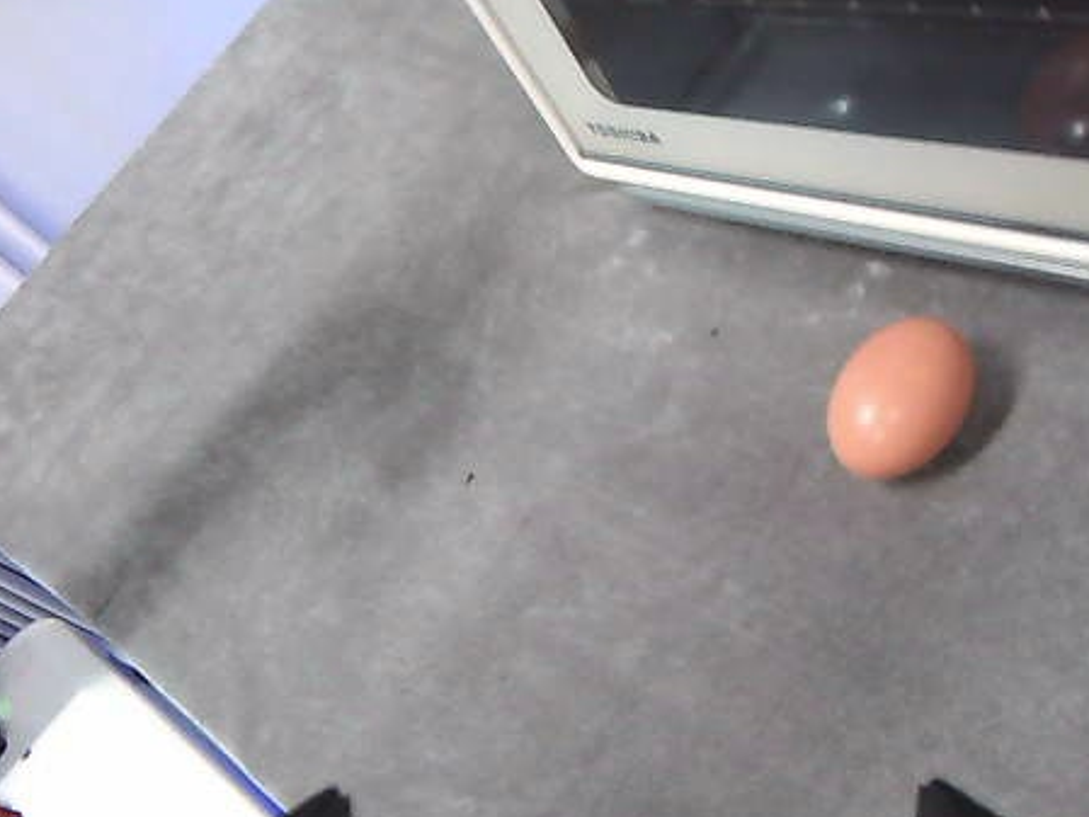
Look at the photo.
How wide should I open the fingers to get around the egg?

5.8 cm

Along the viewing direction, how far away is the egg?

35.0 cm

